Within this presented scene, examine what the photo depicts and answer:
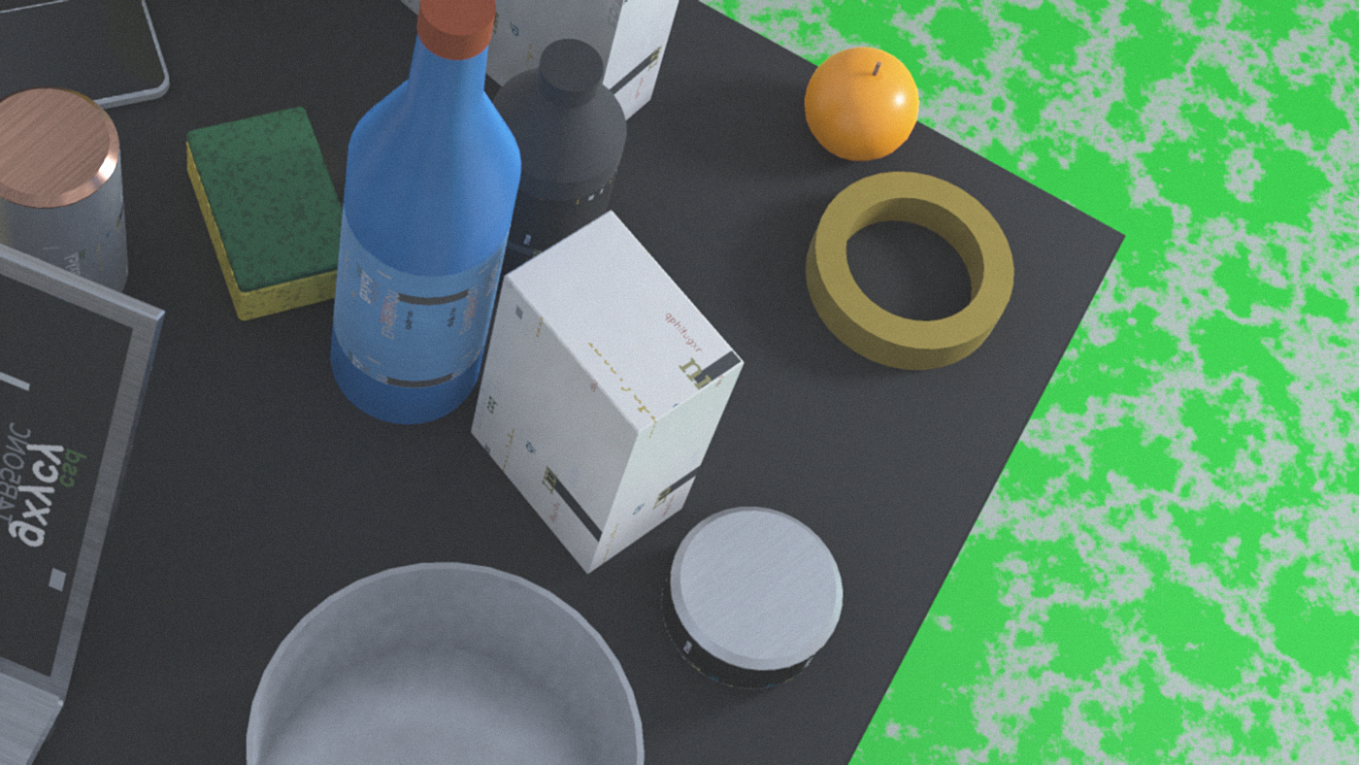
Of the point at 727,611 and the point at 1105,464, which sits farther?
the point at 1105,464

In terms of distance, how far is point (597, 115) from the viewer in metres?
1.098

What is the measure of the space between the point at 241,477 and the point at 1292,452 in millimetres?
1161

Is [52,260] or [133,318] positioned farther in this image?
[52,260]

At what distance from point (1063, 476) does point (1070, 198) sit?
0.283m

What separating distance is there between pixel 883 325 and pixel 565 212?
0.187 m

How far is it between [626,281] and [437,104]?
0.132 meters

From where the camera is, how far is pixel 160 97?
4.005ft

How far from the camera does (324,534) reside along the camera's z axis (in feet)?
3.688

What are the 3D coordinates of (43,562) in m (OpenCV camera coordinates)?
(-0.280, 0.079, 1.015)

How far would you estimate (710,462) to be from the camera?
46.40 inches

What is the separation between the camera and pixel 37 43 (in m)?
1.213

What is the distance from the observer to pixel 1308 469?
201.1 cm

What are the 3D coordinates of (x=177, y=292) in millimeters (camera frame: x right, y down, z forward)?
(-255, -46, 1170)

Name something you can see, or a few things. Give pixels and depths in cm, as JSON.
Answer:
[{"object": "box", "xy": [601, 389], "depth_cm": 100.5}, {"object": "bottle", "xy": [424, 226], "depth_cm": 99.3}]

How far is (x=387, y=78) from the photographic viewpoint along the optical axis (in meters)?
1.251

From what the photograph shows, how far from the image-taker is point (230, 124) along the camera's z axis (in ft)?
3.868

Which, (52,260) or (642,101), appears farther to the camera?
(642,101)
